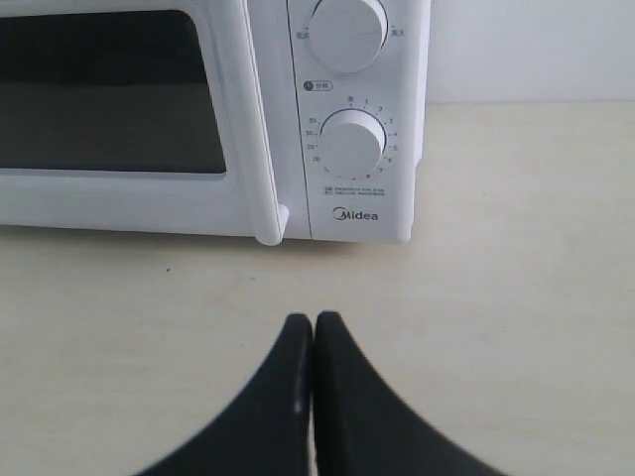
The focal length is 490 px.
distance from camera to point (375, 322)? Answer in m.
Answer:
0.356 m
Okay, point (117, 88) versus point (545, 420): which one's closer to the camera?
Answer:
Point (545, 420)
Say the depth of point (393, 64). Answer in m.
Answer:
0.303 m
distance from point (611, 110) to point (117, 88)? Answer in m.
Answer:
0.564 m
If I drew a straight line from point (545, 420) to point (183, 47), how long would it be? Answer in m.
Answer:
0.323 m
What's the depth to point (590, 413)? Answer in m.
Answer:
0.287 m
